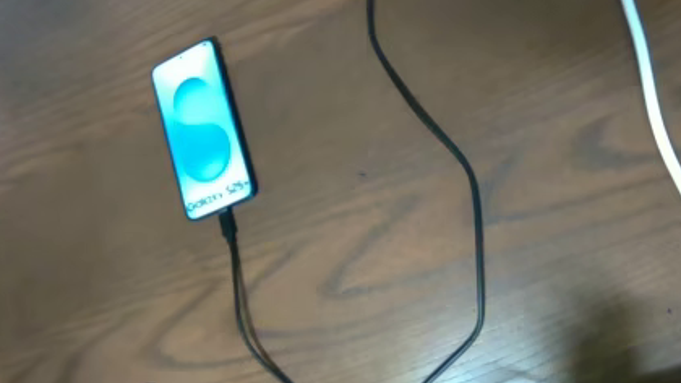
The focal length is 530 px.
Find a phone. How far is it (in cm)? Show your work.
Pixel: (190, 81)
Endpoints: (182, 53), (223, 208)
Span in the image = √((223 - 182)² + (208 - 53)²) = 160 px
Real span ≈ 15.3 cm
Depth = focal length × real span / span in the image = 530 × 15.3 / 160 = 50.7 cm
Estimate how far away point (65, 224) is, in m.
0.529
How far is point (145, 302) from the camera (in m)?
0.497
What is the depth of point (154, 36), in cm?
51.1
